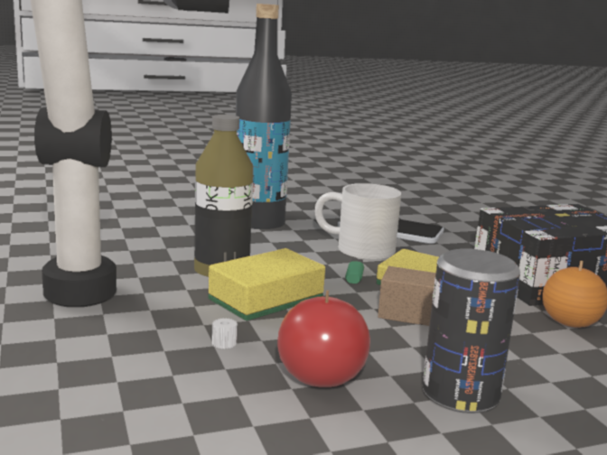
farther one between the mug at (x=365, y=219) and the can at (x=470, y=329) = The mug.
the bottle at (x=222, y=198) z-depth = 81.6 cm.
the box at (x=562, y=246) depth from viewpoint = 80.5 cm.
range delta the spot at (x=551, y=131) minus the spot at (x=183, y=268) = 114.6 cm.
